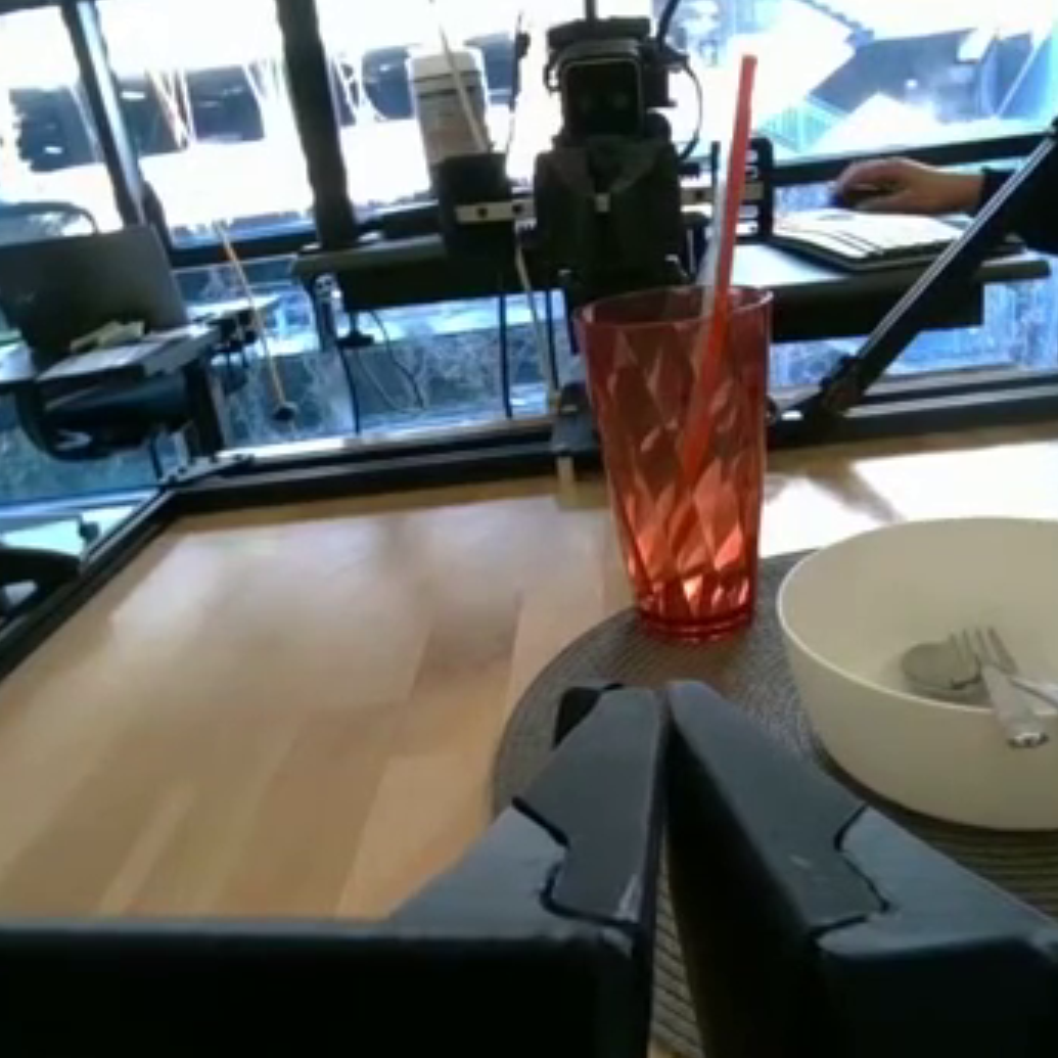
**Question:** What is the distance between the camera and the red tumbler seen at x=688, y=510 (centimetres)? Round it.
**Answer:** 45

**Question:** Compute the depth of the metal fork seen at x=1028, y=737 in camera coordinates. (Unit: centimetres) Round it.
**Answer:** 28

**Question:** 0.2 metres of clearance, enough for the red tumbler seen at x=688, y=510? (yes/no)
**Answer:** yes

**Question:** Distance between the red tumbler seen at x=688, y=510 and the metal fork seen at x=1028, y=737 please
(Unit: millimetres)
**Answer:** 203

